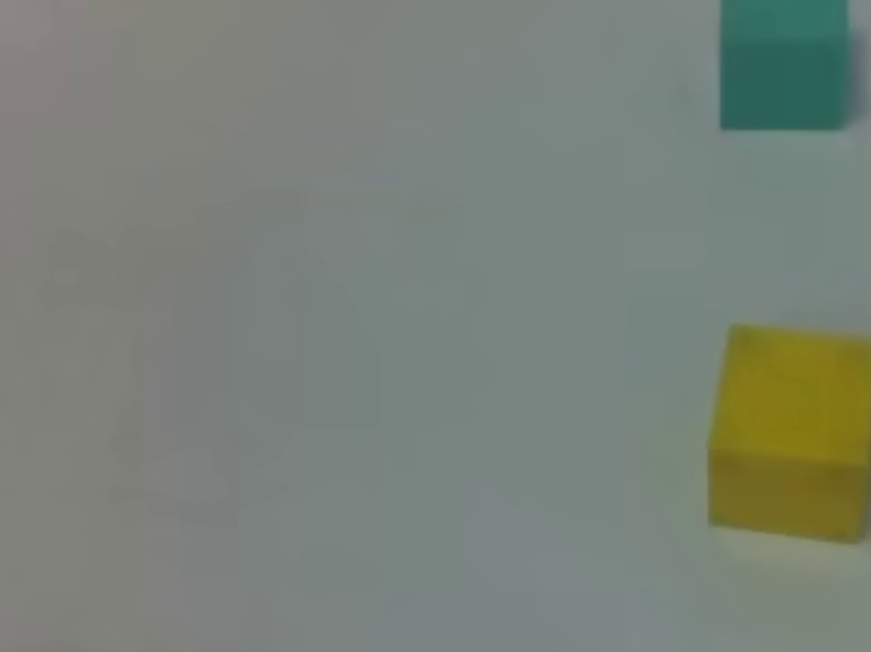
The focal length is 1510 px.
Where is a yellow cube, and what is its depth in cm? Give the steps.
Pixel: (794, 430)
Endpoints: (782, 531), (803, 332)
Span in the image = √((803 - 782)² + (531 - 332)²) = 200 px
Real span ≈ 5.2 cm
Distance = focal length × real span / span in the image = 1510 × 5.2 / 200 = 39.3 cm
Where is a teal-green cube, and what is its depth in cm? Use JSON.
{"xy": [781, 36], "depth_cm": 45.9}
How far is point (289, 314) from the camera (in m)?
0.452
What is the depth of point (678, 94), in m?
0.503
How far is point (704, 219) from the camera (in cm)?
46.6
